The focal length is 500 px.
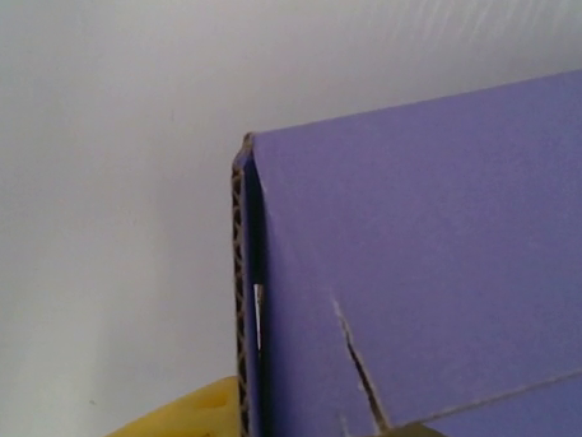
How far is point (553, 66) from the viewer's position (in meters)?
0.17

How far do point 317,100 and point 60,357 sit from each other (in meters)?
0.17

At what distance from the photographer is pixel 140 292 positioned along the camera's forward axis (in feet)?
0.69

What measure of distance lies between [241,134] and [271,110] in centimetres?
1.5

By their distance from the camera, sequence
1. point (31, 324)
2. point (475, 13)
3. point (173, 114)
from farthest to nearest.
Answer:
point (31, 324)
point (173, 114)
point (475, 13)

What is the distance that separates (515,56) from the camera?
171 millimetres

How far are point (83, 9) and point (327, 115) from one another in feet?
0.33

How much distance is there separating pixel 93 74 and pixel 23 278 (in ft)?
0.32

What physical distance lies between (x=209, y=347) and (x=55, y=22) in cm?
14.6

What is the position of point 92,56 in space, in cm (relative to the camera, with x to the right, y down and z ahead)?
(-7.7, -6.3, 18.7)

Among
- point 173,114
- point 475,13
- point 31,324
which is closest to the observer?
point 475,13

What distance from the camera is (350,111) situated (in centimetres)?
18.2

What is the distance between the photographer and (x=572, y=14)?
16.5 centimetres

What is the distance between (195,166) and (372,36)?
80mm

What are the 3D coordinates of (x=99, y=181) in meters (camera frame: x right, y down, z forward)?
(-0.079, -0.015, 0.201)

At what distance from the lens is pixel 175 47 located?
0.18 metres

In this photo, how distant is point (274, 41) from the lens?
0.18 metres

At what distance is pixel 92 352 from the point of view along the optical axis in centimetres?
22.3

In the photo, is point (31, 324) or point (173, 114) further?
point (31, 324)

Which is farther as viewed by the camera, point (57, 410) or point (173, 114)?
point (57, 410)

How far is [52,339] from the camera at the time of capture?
22.4 cm

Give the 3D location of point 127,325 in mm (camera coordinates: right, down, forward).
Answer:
(-73, 47, 217)
